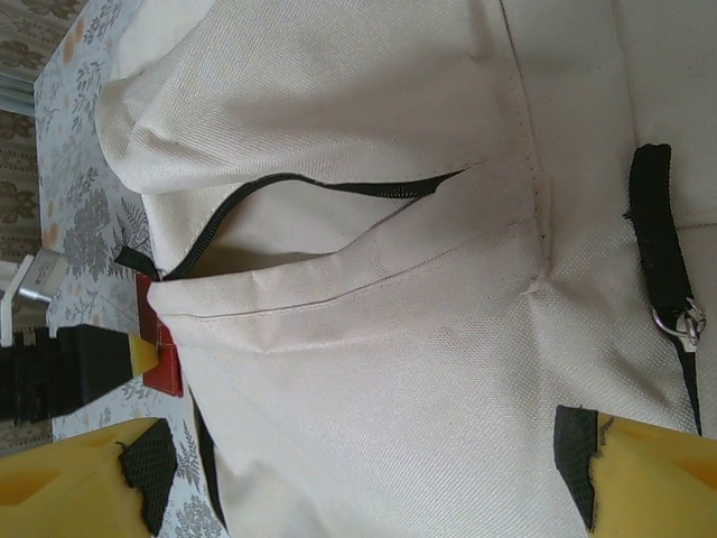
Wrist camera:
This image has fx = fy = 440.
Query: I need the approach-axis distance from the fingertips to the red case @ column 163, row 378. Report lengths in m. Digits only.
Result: 0.228
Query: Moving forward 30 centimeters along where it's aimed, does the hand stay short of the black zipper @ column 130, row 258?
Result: Nope.
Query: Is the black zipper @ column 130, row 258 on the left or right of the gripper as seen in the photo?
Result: left
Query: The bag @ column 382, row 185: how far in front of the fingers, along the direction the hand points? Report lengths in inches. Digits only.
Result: 3.0
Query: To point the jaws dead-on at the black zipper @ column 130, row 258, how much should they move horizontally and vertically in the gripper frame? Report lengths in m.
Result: 0.128 to the left / 0.025 down
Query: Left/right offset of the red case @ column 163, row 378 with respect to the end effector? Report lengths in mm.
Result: 168 to the left
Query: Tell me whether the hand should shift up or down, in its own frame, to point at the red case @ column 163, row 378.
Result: down
